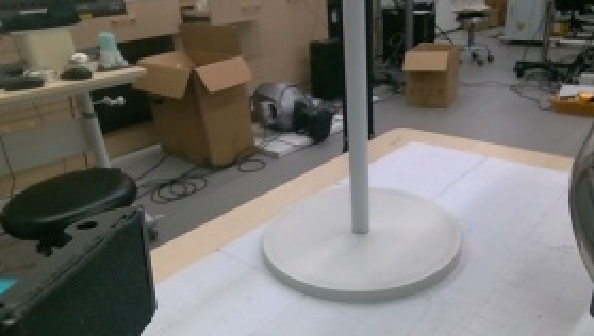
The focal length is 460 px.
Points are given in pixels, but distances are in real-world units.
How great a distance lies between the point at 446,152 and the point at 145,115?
231.1cm

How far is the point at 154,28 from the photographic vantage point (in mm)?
2677

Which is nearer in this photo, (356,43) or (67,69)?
(356,43)

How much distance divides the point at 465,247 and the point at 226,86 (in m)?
1.889

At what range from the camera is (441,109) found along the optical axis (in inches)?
117.25

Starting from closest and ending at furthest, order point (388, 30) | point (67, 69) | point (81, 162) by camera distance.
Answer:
point (67, 69), point (81, 162), point (388, 30)

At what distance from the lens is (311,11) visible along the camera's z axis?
3408 mm

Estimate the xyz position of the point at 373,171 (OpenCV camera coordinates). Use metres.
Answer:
(0.110, 0.005, 0.656)

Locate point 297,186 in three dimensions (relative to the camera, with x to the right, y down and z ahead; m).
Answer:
(0.001, 0.026, 0.660)

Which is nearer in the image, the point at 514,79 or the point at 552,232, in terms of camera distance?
the point at 552,232

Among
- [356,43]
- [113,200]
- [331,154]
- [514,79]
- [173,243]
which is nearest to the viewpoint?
[356,43]

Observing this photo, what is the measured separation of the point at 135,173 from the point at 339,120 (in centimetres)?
116.8

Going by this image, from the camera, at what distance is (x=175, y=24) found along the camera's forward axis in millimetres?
2760

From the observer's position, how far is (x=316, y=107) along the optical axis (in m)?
2.581

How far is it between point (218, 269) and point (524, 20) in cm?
438.4

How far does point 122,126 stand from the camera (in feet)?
8.640

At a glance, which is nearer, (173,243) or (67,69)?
(173,243)

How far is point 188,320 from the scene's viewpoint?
400 mm

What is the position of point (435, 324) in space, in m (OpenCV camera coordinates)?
(0.113, 0.127, 0.362)

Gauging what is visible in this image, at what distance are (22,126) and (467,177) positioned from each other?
6.699ft

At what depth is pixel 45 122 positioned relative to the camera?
213.9cm

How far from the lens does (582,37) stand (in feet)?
12.942

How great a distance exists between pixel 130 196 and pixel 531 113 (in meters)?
2.468
